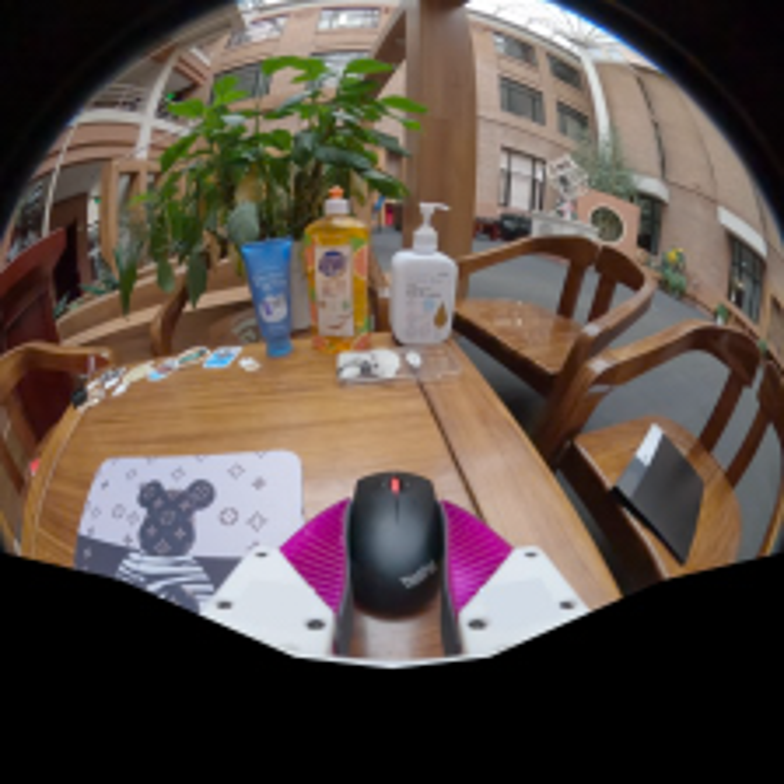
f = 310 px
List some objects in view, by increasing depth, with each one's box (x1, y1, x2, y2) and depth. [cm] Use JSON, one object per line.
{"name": "bear print mouse pad", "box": [74, 452, 304, 612], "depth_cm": 18.1}
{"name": "orange dish soap bottle", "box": [304, 186, 371, 354], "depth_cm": 33.6}
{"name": "blue squeeze tube", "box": [242, 238, 294, 357], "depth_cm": 34.2}
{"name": "small colorful sticker", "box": [147, 360, 178, 382], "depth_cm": 37.5}
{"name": "clear plastic packet", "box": [336, 343, 462, 385], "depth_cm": 39.5}
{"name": "white pump bottle", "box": [388, 203, 458, 346], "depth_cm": 41.0}
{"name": "small colorful sticker", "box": [178, 346, 210, 368], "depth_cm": 41.7}
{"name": "wooden chair", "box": [455, 238, 658, 441], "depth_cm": 83.9}

